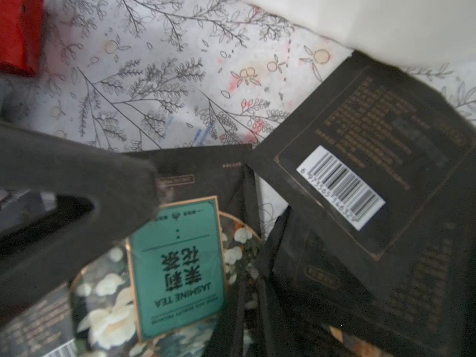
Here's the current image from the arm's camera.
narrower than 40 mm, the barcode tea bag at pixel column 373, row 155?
no
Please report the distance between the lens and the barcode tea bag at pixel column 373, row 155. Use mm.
90 mm
